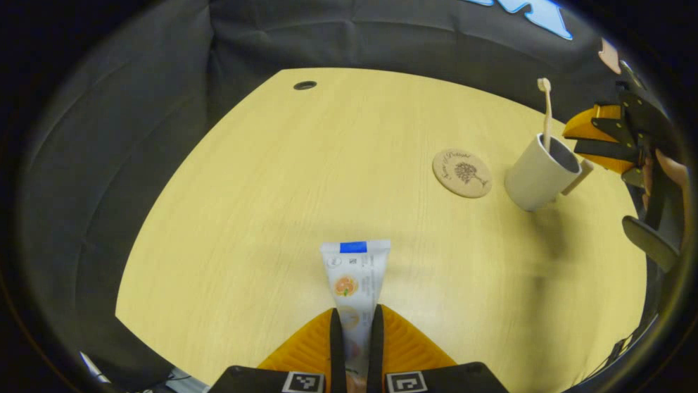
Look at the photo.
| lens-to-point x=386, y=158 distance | 335 mm |
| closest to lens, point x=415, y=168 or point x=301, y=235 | Point x=301, y=235 |
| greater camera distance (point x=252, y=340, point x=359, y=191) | Point x=359, y=191 |
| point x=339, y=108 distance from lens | 429 mm |
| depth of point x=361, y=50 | 581 mm |
